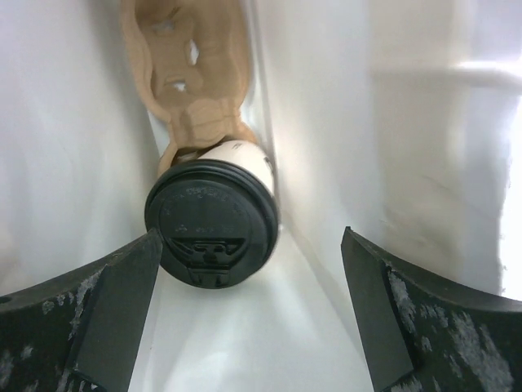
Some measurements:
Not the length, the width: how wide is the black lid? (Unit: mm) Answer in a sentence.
The span of the black lid from edge to edge is 82 mm.
